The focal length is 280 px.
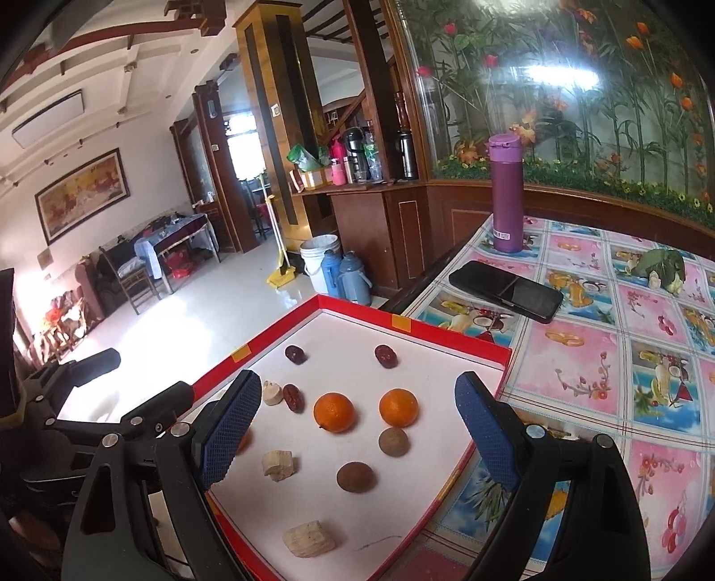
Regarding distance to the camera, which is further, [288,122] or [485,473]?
[288,122]

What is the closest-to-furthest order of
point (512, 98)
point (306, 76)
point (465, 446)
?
point (465, 446) → point (512, 98) → point (306, 76)

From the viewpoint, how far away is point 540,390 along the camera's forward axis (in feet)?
0.69

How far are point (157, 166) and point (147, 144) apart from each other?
1.585ft

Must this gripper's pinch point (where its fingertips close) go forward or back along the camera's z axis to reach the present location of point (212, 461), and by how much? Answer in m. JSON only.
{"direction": "back", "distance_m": 0.063}

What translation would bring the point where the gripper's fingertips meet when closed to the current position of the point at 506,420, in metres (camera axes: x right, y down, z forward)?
(0.050, 0.005, -0.053)

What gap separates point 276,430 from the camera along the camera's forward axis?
223 mm

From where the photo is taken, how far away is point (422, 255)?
1606 mm

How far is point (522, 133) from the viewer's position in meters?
0.92

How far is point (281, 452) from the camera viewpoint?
17.9cm

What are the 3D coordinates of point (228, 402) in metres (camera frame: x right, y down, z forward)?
(-0.046, 0.037, 0.086)

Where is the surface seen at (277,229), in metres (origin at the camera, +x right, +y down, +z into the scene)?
(-0.678, -0.602, 2.258)

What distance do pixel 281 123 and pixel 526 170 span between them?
1.67 m

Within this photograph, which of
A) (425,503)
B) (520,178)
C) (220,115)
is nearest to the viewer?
(425,503)

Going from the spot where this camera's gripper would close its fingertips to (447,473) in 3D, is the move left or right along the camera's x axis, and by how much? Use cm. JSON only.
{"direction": "right", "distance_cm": 6.6}

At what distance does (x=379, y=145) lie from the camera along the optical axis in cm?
141.2

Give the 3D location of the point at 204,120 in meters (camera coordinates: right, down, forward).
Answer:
(-1.932, -2.279, 2.578)

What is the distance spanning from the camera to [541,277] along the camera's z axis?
0.37 metres

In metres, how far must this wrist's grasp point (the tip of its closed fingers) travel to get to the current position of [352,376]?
0.14

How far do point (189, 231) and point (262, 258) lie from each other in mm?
1089

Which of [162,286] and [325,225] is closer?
[325,225]

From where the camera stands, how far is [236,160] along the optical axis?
349.5 centimetres

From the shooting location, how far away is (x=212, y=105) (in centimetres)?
256.2

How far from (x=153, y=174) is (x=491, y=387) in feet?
17.44

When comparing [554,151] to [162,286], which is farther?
[162,286]

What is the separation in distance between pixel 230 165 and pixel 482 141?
317.2cm

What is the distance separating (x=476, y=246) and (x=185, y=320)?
2.47 m
